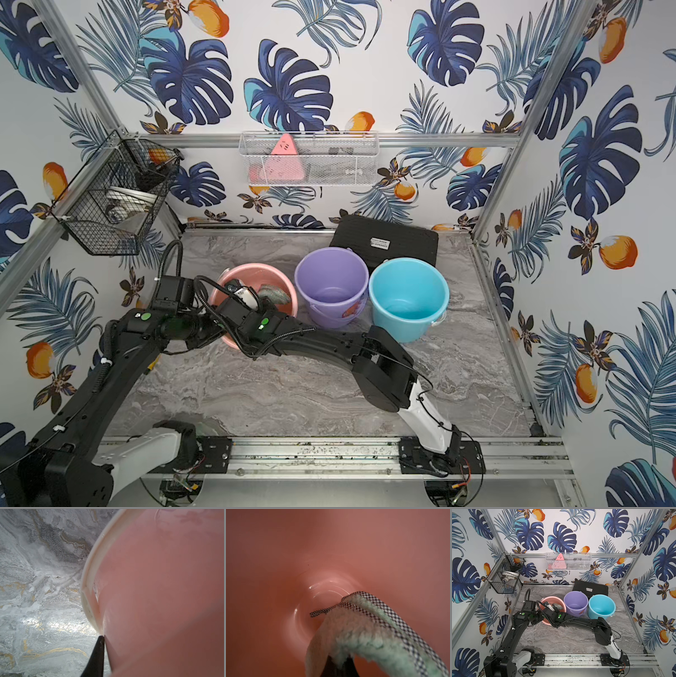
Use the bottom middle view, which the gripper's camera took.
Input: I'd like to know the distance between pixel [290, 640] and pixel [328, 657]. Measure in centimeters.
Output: Best guess: 10.9 cm.
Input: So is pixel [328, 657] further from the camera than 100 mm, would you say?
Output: No.
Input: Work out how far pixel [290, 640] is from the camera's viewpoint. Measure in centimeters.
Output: 14.9 cm.
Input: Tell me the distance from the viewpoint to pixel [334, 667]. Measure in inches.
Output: Depth: 2.3 in.
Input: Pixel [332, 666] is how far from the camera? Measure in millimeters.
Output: Around 60 mm.
